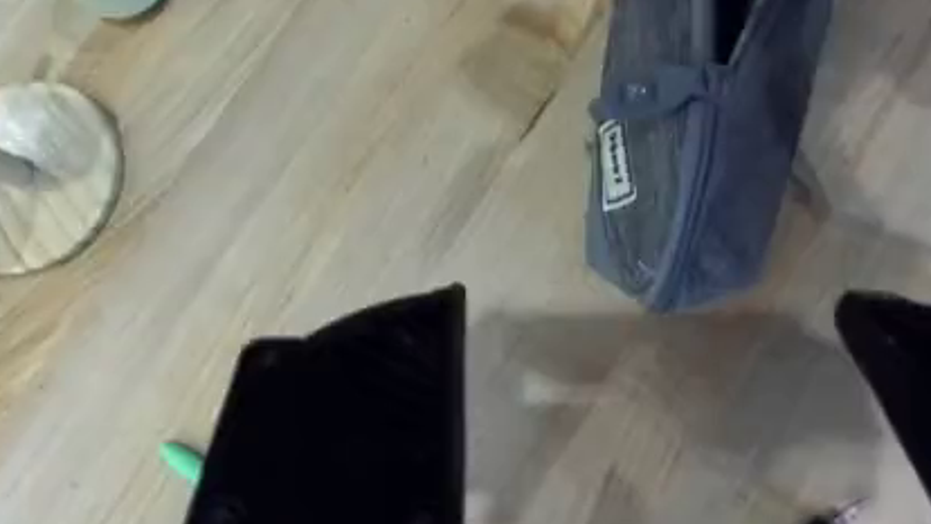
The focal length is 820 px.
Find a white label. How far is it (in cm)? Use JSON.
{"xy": [617, 187], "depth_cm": 33.3}
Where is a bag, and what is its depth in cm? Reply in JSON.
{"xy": [740, 86], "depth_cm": 28.9}
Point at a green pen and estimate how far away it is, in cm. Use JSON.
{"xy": [176, 462], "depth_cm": 37.1}
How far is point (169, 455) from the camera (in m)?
0.372
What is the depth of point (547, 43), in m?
0.398
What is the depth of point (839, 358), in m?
0.349
